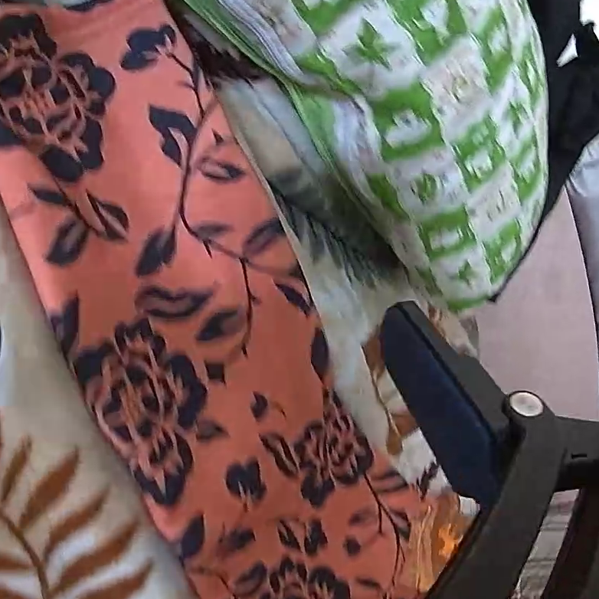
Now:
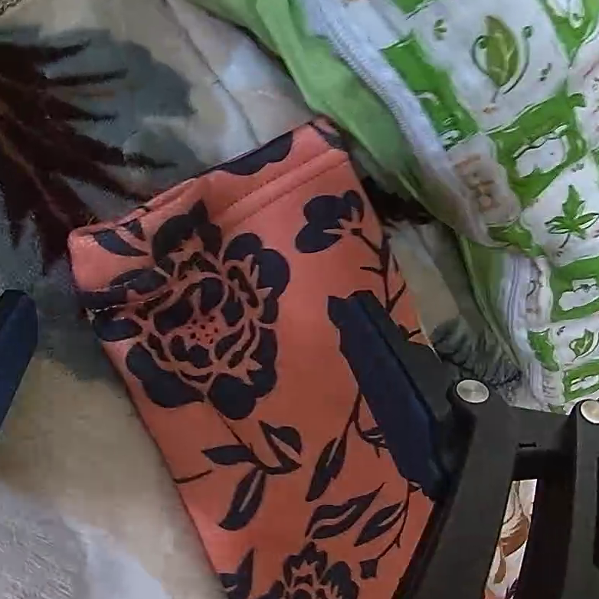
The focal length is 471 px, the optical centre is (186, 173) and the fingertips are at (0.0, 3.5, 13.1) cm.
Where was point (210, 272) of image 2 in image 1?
[42, 63]
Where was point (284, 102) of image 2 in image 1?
out of view
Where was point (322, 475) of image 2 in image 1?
[152, 257]
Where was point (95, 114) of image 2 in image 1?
out of view
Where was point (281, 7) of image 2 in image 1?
out of view
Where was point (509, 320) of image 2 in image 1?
[349, 167]
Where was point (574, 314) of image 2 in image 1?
[405, 153]
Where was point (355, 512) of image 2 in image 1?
[192, 306]
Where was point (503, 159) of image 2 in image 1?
out of view
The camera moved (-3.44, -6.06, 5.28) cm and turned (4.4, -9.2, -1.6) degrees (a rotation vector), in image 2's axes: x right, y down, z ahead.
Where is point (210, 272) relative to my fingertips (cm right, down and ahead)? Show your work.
Same point in image 1: (42, 63)
Lens distortion: small
Corrected for the turn = (42, 63) rotated by (-4.4, 9.2, 1.6) degrees = (125, 101)
Disparity in y = 101 − 272 = -171 px
Pixels from centre = 101 − 173 = -72 px
Depth = (focal length × move down − pixels from centre × move ahead) / disparity = (471 × (-6.06) − (-72) × 5.28) / (-171) = (-2854.26 − (-380.16)) / (-171) = -2474.1 / (-171) = 14.5 cm
Right of the camera = (x − centre x) × depth / focal length = (210 − 186) × 14.5 / 471 = 0.7 cm
Down from the camera = (y − centre y) × depth / focal length = (272 − 173) × 14.5 / 471 = 3.0 cm
Offset = (right, down, depth) − fingertips = (0.7, 3.0, 14.5) − (0.0, 3.5, 13.1) = (0.7, -0.5, 1.4) cm
Between the fingers? maybe
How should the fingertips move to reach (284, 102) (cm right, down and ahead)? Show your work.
Same point in image 1: out of view, so can't triangulate
Estimated depth ≈ 18.6 cm
Right of the camera ≈ 4.0 cm
Down from the camera ≈ -2.9 cm
Offset = (right, down, depth) − fingertips = (4.0, -2.9, 18.6) − (0.0, 3.5, 13.1) = (4.0, -6.4, 5.5) cm
Between the fingers? no
